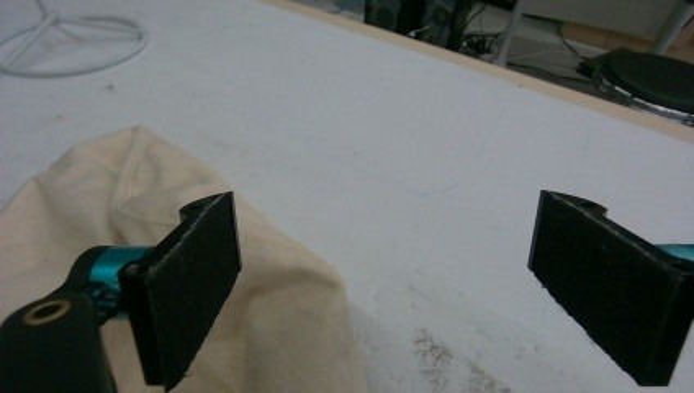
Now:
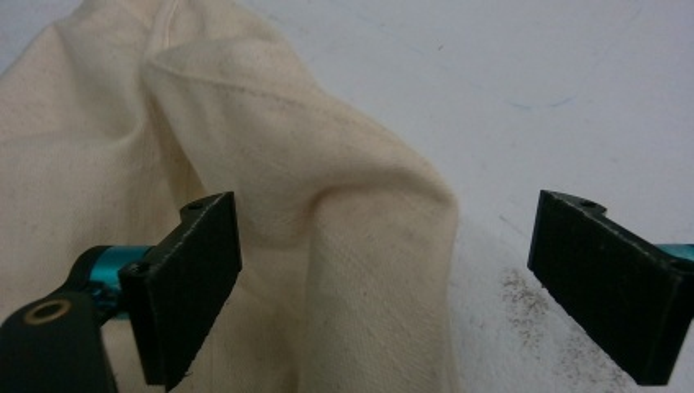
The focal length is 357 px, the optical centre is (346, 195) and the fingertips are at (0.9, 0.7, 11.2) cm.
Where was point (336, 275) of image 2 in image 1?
[259, 351]
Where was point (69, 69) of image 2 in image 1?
[47, 214]
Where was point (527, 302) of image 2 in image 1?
[435, 354]
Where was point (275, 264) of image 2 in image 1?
[222, 352]
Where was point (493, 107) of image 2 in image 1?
[399, 197]
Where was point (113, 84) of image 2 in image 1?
[87, 224]
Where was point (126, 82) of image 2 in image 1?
[98, 222]
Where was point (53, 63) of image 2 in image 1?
[32, 209]
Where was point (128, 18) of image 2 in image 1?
[98, 168]
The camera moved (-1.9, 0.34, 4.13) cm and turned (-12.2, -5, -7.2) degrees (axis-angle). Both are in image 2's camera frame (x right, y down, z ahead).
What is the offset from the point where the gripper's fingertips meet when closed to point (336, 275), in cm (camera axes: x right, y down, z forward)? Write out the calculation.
Match in image 1: (259, 351)
Lens distortion: small
With the camera's turn undone = (259, 351) rotated by (12.2, 5, 7.2) degrees = (283, 256)
Parallax in x = 283 − 336 = -53 px
Pixels from centre = 283 − 346 = -63 px
Depth = (focal length × move right − pixels from centre × move ahead) / parallax = (357 × (-1.9) − (-63) × 4.13) / (-53) = (-678.3 − (-260.19)) / (-53) = -418.11 / (-53) = 7.9 cm
Right of the camera = (x − centre x) × depth / focal length = (336 − 346) × 7.9 / 357 = -0.2 cm
Down from the camera = (y − centre y) × depth / focal length = (275 − 195) × 7.9 / 357 = 1.8 cm
Offset = (right, down, depth) − fingertips = (-0.2, 1.8, 7.9) − (0.9, 0.7, 11.2) = (-1.1, 1.1, -3.3) cm
Between the fingers? maybe
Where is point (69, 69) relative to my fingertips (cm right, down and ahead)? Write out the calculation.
Match in image 1: (47, 214)
Lens distortion: small
With the camera's turn undone = (47, 214) rotated by (12.2, 5, 7.2) degrees = (95, 105)
Parallax in y = 105 − 69 = 36 px
Pixels from centre = 105 − 195 = -90 px
Depth = (focal length × move down − pixels from centre × move ahead) / parallax = (357 × 0.34 − (-90) × 4.13) / 36 = (121.38 − (-371.7)) / 36 = 493.08 / 36 = 13.7 cm
Right of the camera ≈ -10.8 cm
Down from the camera ≈ -4.9 cm
Offset = (right, down, depth) − fingertips = (-10.8, -4.9, 13.7) − (0.9, 0.7, 11.2) = (-11.7, -5.6, 2.5) cm
Between the fingers? no
